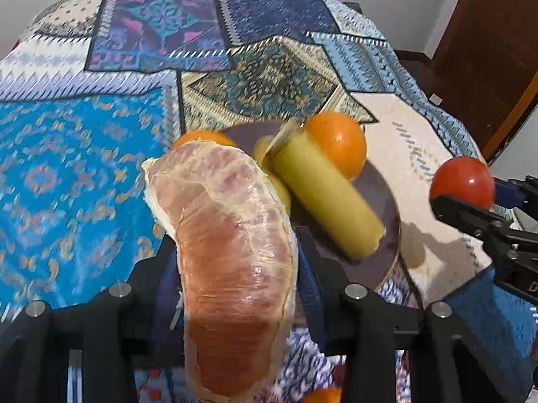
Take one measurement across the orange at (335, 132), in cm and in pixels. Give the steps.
Real size ≈ 5.6 cm
Edge pixels: (318, 113), (364, 164)
Size in the image = √((364 - 318)² + (164 - 113)²) = 69 px
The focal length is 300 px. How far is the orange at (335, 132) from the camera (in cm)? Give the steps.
Distance from the camera = focal length · real size / size in the image = 300 · 5.6 / 69 = 24.3 cm
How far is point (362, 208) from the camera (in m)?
0.197
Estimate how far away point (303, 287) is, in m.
0.094
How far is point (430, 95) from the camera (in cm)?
161.4
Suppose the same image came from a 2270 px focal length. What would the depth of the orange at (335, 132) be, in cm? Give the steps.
Distance from the camera = focal length · real size / size in the image = 2270 · 5.6 / 69 = 184.2 cm
